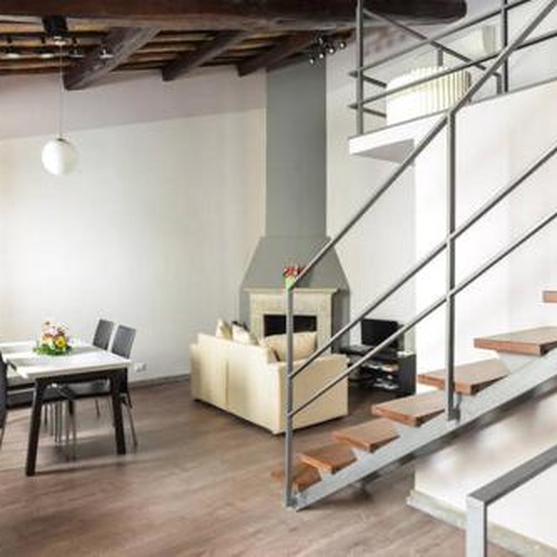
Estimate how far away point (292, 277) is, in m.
7.08
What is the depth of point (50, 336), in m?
4.53
